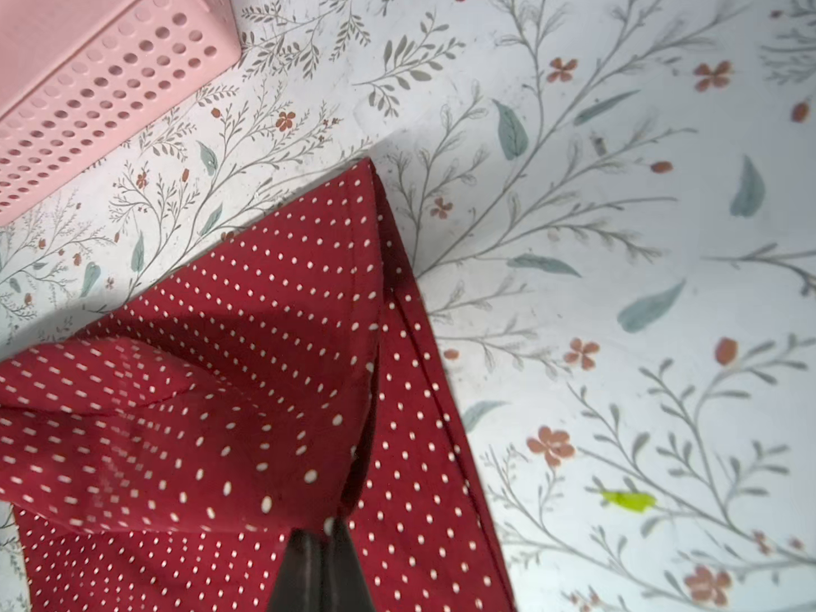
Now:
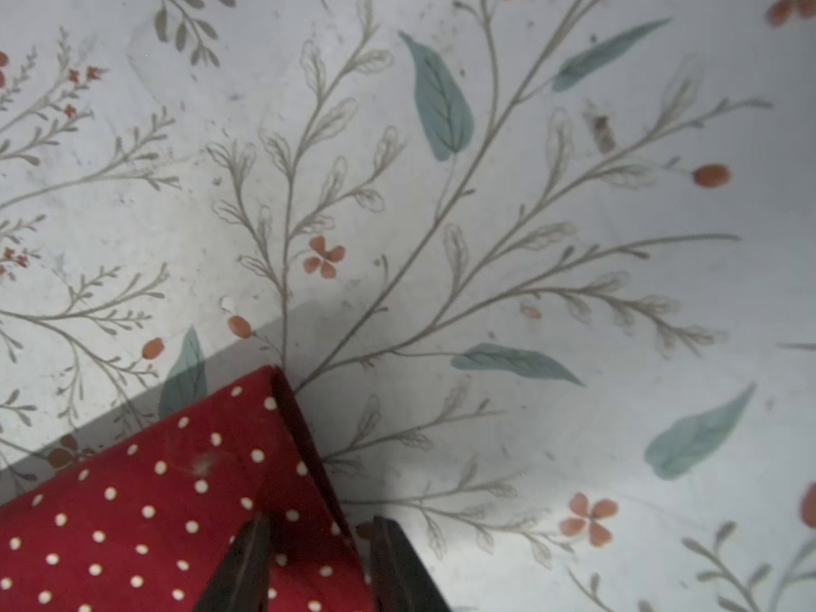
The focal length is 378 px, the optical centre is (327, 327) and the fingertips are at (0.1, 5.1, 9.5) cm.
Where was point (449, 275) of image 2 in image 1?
[508, 217]
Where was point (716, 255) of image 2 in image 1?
[663, 209]
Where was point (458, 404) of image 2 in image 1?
[508, 286]
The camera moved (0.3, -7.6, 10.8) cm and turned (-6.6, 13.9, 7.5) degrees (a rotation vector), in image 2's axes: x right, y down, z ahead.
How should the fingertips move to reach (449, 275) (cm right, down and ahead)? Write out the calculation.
In image 1: (508, 217)
Lens distortion: small, but non-square pixels can throw off triangulation
Depth by eye ≈ 11.0 cm
Right of the camera = (x - centre x) · depth / focal length = (449 - 327) · 11.0 / 378 = 3.6 cm
Down from the camera = (y - centre y) · depth / focal length = (275 - 327) · 11.0 / 378 = -1.5 cm
Offset = (right, down, depth) - fingertips = (3.6, -1.5, 11.0) - (0.1, 5.1, 9.5) = (3.5, -6.6, 1.5) cm
If I closed now, would that point be between the fingertips? no
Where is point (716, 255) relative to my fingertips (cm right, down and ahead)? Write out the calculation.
In image 1: (663, 209)
Lens distortion: small
With the camera's turn undone = (663, 209) rotated by (6.6, -13.9, -7.5) degrees = (519, 149)
Shift in x = 519 - 716 = -197 px
Pixels from centre = 519 - 327 = 192 px
Depth = (focal length · move right - pixels from centre · move ahead) / shift = (378 · 0.3 - 192 · 10.8) / (-197) = (113.4 - 2073.6) / (-197) = -1960.2 / (-197) = 10.0 cm
Right of the camera = (x - centre x) · depth / focal length = (716 - 327) · 10.0 / 378 = 10.3 cm
Down from the camera = (y - centre y) · depth / focal length = (255 - 327) · 10.0 / 378 = -1.9 cm
Offset = (right, down, depth) - fingertips = (10.3, -1.9, 10.0) - (0.1, 5.1, 9.5) = (10.2, -7.0, 0.5) cm
If I closed now, would that point be between the fingertips? no
